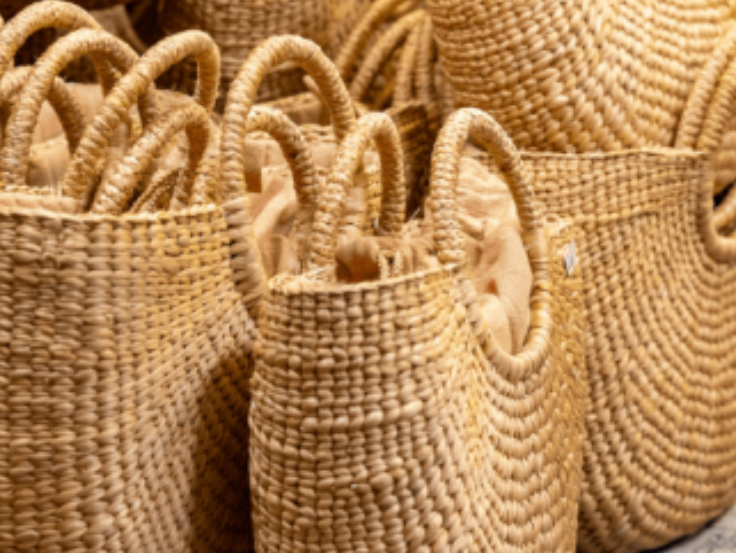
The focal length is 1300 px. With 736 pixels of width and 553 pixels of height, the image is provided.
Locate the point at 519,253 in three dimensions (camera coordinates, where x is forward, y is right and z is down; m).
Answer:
(0.92, 0.11, -0.02)

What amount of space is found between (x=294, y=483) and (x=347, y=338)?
0.31ft

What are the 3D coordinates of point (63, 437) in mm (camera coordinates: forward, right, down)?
(749, -168, 88)

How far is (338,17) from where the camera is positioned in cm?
136

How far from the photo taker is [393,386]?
2.44 feet

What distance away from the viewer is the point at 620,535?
3.56 feet

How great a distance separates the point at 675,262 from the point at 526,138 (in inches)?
6.4

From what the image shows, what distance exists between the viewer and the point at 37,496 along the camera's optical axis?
755 millimetres

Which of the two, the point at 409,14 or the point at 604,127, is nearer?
the point at 604,127

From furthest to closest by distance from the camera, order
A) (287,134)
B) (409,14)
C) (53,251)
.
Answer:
(409,14), (287,134), (53,251)

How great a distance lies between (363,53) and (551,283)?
0.54 m

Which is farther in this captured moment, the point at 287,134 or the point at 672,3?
the point at 672,3

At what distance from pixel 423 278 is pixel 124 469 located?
20 cm

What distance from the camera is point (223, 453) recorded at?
848 mm

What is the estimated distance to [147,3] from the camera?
53.9 inches

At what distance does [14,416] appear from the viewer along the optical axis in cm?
75

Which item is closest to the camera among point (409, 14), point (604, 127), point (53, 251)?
point (53, 251)

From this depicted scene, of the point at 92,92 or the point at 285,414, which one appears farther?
the point at 92,92

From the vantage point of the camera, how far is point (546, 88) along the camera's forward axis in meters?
1.04

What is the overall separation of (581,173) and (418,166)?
0.23 m

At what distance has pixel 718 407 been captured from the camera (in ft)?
3.71

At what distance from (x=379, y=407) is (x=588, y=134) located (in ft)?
1.34

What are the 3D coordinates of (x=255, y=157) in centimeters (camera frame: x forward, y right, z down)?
(101, -9, -9)
